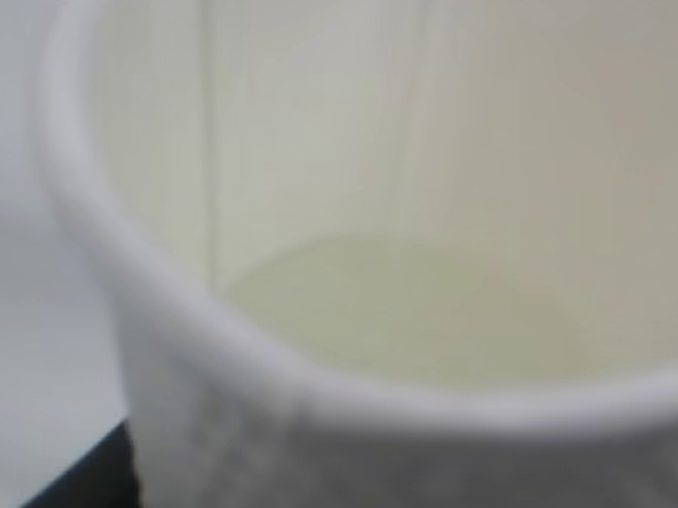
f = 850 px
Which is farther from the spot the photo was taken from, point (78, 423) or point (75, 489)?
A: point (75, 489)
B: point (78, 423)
B
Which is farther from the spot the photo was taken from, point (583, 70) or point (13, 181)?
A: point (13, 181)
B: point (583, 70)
A
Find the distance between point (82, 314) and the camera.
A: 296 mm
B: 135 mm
A
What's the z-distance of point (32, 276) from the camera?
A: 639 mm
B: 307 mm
B
